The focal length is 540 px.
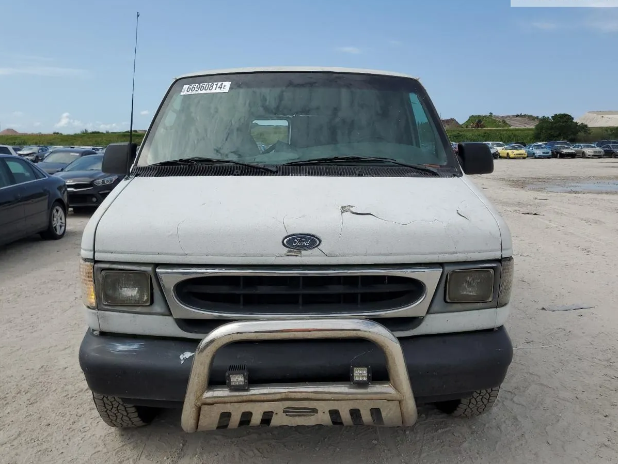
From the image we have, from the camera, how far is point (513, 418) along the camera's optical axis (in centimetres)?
344

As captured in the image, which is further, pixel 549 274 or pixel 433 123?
pixel 549 274

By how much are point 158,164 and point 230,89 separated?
772 millimetres

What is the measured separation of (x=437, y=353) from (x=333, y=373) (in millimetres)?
519

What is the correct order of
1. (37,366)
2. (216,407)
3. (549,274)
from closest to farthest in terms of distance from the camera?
1. (216,407)
2. (37,366)
3. (549,274)

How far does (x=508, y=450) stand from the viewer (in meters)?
3.08

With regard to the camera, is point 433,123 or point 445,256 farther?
point 433,123

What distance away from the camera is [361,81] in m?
3.79

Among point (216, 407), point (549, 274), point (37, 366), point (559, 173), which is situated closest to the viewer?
point (216, 407)

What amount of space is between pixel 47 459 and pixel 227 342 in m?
1.53

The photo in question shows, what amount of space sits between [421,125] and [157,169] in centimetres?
179

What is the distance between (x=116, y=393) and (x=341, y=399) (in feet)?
3.60

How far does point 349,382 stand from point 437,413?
1.28 m

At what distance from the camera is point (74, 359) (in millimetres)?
4288

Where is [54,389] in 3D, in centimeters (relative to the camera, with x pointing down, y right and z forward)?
(112, -180, 378)

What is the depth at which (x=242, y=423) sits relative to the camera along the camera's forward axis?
2.53 metres

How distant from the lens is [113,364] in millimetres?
2551

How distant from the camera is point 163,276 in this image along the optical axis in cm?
255

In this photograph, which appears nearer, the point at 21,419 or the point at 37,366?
the point at 21,419

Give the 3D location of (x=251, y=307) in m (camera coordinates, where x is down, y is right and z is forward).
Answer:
(0.37, -0.28, 2.60)

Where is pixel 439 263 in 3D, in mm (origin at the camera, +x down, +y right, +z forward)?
(155, 639, 2630)

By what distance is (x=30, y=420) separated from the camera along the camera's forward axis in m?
3.37

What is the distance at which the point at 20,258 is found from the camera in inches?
323
